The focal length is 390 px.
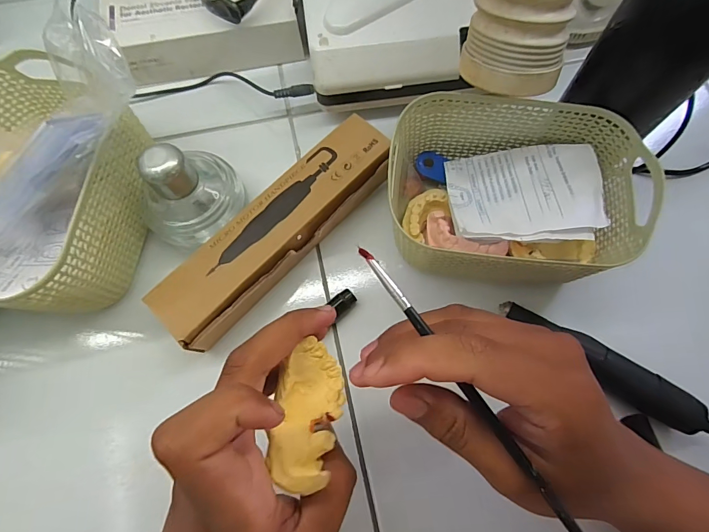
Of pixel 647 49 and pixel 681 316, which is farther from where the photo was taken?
pixel 681 316

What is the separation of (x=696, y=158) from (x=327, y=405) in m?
0.43

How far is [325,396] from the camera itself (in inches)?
7.90

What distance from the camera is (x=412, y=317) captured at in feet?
0.55

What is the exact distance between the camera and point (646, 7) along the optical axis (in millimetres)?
217

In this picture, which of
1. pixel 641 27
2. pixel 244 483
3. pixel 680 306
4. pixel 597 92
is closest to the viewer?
pixel 244 483

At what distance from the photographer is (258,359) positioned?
0.18 meters

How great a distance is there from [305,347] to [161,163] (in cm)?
16.1

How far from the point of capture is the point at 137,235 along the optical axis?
320 millimetres

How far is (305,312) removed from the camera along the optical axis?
0.657 feet

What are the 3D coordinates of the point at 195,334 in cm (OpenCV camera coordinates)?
(-10.7, 4.6, 27.9)

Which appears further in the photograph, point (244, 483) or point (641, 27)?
point (641, 27)

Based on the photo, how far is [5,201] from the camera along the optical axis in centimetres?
29.7

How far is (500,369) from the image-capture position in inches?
5.72

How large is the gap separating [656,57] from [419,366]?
0.24 m

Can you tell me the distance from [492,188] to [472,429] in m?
0.19

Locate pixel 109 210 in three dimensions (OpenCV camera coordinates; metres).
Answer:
(-0.169, -0.039, 0.287)

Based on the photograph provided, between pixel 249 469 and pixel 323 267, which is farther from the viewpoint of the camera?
pixel 323 267

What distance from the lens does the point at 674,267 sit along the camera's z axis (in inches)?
16.14

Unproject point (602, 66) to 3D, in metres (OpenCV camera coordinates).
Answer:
(0.173, -0.138, 0.255)

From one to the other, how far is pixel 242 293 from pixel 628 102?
0.30 m

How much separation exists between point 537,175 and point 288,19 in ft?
0.83

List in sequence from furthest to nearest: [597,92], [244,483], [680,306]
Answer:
[680,306] → [597,92] → [244,483]
